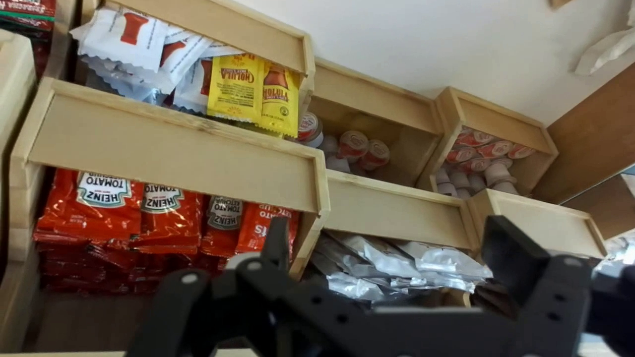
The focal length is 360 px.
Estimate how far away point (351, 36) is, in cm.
32.4
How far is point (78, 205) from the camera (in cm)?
18.4
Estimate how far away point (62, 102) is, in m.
0.186
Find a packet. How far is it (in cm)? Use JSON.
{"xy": [234, 103], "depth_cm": 26.9}
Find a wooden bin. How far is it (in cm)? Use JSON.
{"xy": [468, 110], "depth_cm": 37.9}
